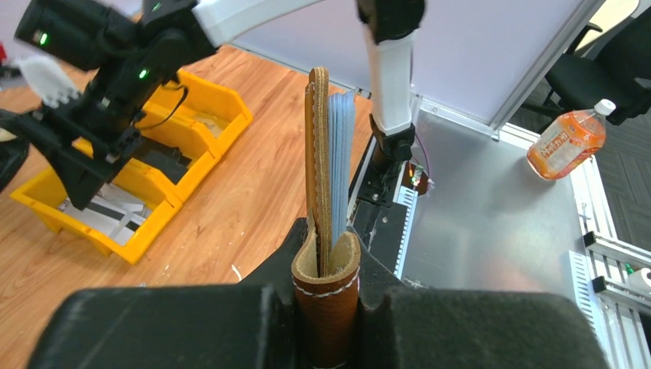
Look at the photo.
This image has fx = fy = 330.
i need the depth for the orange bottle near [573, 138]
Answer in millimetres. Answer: I'd say 706 millimetres.
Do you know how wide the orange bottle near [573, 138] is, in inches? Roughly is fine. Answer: Close to 4 inches.
